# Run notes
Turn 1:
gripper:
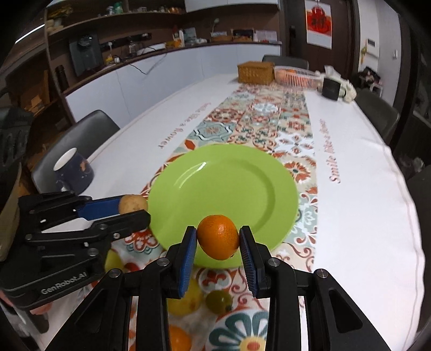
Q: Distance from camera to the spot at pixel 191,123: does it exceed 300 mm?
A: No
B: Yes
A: B
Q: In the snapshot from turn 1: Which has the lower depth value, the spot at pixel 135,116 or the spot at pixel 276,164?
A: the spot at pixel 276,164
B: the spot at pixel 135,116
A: A
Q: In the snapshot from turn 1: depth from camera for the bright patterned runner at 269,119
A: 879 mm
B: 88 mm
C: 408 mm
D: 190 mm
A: C
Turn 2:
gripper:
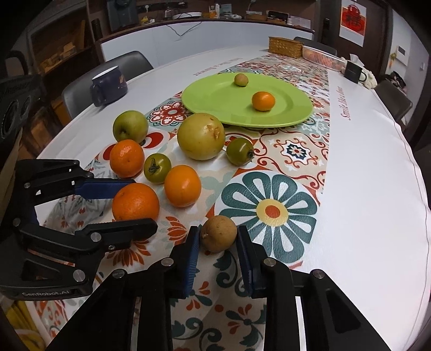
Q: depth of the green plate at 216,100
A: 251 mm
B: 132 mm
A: A
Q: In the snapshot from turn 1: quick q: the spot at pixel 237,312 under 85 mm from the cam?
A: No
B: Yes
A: A
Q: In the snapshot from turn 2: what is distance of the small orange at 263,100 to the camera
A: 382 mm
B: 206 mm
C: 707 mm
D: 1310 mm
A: B
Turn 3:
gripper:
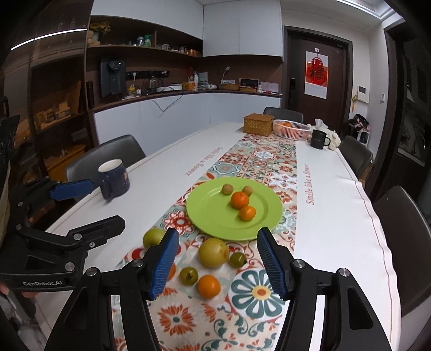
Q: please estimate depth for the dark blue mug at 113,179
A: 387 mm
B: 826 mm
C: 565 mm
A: A
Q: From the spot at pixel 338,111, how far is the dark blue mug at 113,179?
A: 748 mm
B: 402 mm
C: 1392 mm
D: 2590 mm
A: D
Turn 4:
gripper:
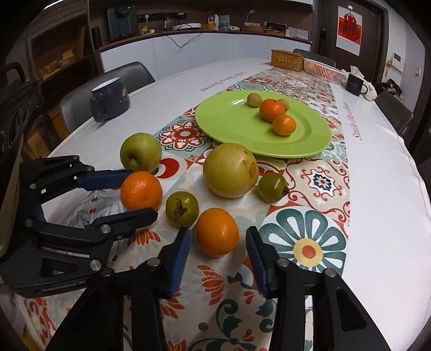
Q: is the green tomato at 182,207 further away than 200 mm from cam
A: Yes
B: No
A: B
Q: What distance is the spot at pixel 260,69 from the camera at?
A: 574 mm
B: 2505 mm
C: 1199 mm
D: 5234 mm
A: A
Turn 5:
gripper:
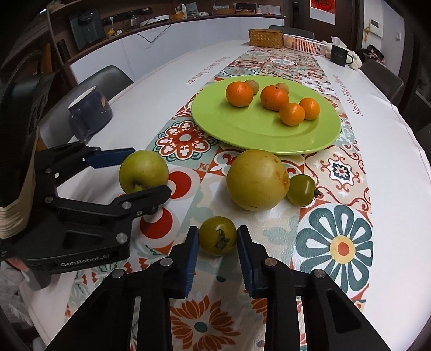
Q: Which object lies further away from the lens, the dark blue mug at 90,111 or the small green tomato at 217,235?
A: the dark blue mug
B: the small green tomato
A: A
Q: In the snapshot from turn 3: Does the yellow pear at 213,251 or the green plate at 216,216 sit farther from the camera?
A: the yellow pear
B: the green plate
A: B
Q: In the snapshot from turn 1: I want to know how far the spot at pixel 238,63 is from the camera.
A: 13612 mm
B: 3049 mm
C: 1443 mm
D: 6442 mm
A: C
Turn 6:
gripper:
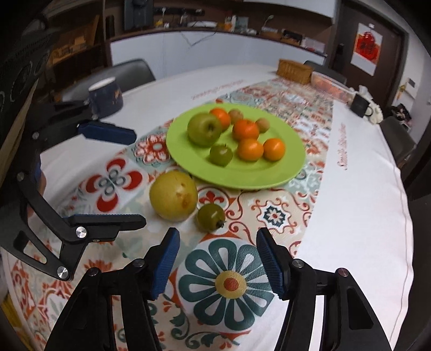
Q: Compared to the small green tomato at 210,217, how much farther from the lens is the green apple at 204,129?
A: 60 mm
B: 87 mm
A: A
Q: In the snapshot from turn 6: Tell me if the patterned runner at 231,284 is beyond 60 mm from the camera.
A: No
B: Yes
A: B
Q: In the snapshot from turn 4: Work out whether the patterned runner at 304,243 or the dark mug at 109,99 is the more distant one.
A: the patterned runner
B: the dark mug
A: B
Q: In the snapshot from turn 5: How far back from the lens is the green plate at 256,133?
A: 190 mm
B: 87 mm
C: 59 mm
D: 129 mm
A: A
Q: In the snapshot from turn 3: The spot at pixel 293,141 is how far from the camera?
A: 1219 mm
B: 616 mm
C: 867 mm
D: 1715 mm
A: C
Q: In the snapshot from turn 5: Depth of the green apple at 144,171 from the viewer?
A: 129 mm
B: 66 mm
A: A
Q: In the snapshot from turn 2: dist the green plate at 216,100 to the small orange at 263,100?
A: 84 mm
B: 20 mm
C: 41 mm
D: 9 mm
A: A
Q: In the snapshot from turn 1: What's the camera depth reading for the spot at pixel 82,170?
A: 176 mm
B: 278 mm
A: B
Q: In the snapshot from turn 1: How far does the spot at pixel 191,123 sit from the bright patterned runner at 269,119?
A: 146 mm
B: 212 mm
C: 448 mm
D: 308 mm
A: B
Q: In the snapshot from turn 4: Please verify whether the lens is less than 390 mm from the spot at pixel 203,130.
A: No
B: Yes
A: B
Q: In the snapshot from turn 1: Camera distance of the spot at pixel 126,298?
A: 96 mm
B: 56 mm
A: B
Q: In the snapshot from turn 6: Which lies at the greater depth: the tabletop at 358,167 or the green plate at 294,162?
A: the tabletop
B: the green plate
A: A
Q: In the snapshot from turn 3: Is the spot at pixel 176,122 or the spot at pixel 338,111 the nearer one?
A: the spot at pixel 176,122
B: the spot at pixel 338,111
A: A
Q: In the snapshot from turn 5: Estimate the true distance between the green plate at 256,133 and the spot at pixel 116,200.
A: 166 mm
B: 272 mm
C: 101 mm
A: A
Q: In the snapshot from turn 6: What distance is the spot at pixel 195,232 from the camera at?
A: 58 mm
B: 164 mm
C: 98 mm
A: B
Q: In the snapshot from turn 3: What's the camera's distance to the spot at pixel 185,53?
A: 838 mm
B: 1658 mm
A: B
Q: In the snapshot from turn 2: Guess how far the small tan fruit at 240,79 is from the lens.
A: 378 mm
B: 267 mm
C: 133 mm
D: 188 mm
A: B
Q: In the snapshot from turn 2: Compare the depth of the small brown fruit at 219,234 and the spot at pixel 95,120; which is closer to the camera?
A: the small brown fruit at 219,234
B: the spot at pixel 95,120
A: A
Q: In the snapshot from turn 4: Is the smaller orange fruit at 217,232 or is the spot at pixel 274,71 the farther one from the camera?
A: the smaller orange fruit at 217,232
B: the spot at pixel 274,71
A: B
